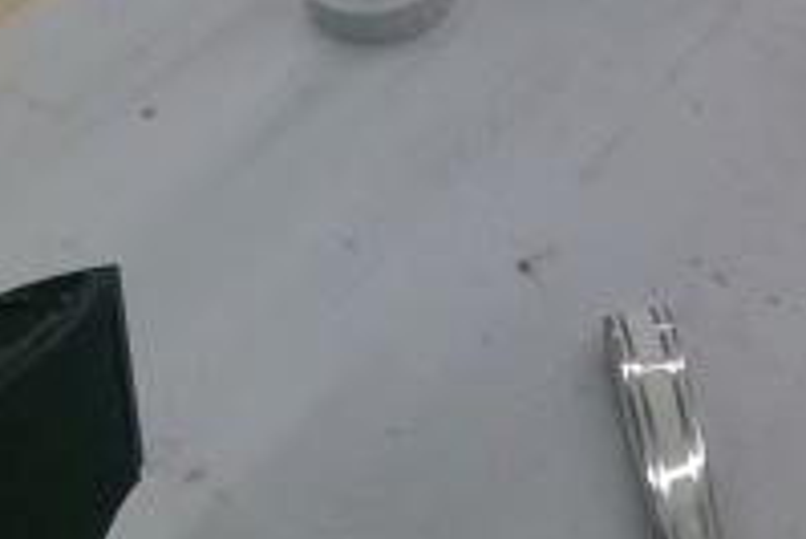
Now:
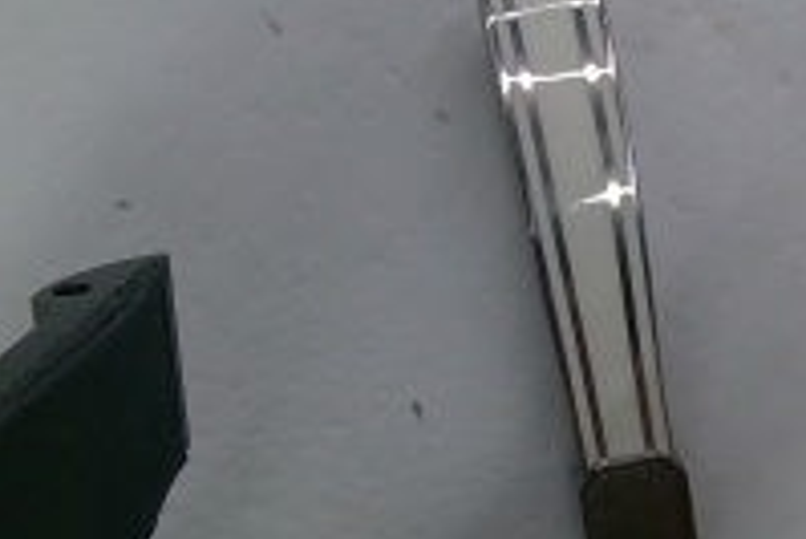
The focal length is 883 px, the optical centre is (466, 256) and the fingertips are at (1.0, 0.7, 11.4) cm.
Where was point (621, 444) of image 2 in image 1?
out of view
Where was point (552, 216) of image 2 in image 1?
[653, 443]
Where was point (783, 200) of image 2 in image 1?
[785, 440]
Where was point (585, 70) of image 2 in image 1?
[667, 365]
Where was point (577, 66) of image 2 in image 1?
[663, 362]
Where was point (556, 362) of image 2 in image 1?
[654, 531]
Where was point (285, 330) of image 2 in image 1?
[486, 507]
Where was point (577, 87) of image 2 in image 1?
[663, 374]
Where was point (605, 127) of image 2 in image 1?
[680, 396]
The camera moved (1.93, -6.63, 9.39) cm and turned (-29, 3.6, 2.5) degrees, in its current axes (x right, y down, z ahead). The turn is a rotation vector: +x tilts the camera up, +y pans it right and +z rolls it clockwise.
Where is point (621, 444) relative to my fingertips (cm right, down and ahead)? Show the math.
In image 1: out of view, so can't triangulate
Depth ≈ 13.1 cm
Right of the camera = (x - centre x) * depth / focal length = (621 - 466) * 13.1 / 883 = 2.3 cm
Down from the camera = (y - centre y) * depth / focal length = (444 - 256) * 13.1 / 883 = 2.8 cm
Offset = (right, down, depth) - fingertips = (2.3, 2.8, 13.1) - (1.0, 0.7, 11.4) = (1.3, 2.1, 1.7) cm
Would the fingertips close on that exact spot? no
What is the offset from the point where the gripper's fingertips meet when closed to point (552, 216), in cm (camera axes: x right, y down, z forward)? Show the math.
In image 1: (653, 443)
Lens distortion: small
With the camera's turn undone = (653, 443) rotated by (29, -3.6, -2.5) degrees = (597, -22)
Disparity in y = -22 - 216 = -238 px
Pixels from centre = -22 - 256 = -278 px
Depth = (focal length * move down - pixels from centre * move ahead) / disparity = (883 * (-6.63) - (-278) * 9.39) / (-238) = (-5854.29 - (-2610.42)) / (-238) = -3243.87 / (-238) = 13.6 cm
Right of the camera = (x - centre x) * depth / focal length = (552 - 466) * 13.6 / 883 = 1.3 cm
Down from the camera = (y - centre y) * depth / focal length = (216 - 256) * 13.6 / 883 = -0.6 cm
Offset = (right, down, depth) - fingertips = (1.3, -0.6, 13.6) - (1.0, 0.7, 11.4) = (0.3, -1.3, 2.2) cm
Would the fingertips close on that exact spot? no
